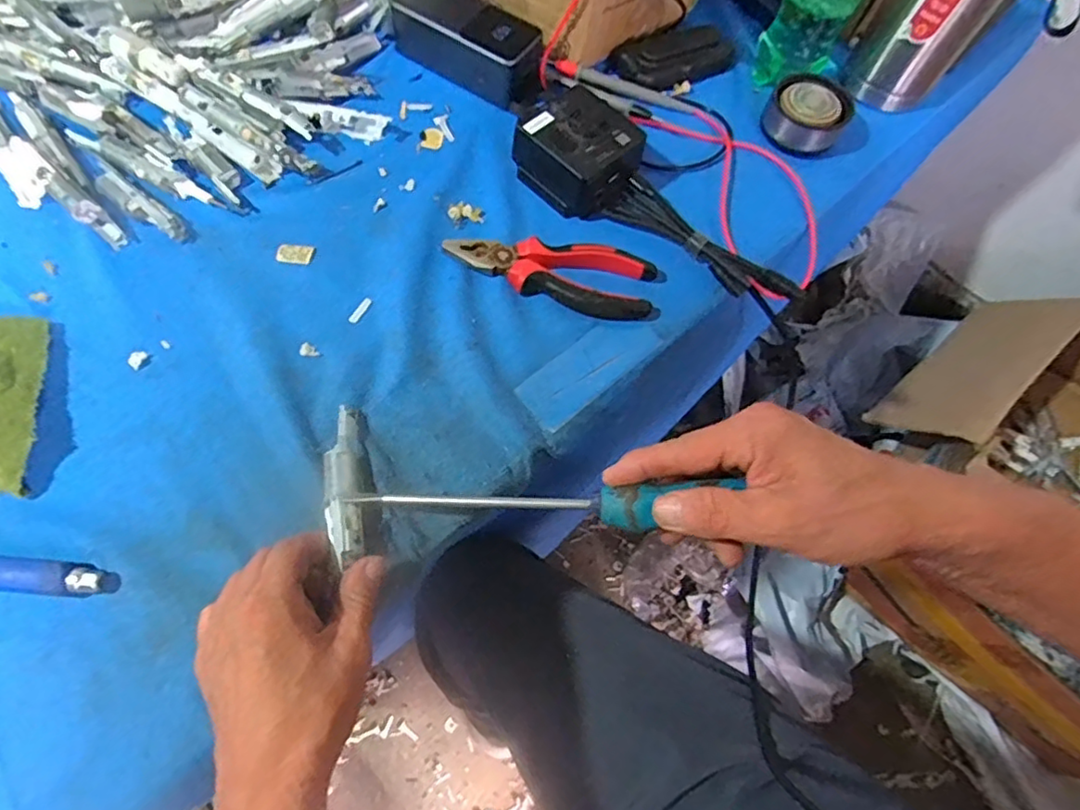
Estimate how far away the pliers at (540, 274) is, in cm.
45.6
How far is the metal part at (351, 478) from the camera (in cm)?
37.3
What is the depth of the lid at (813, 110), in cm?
53.2
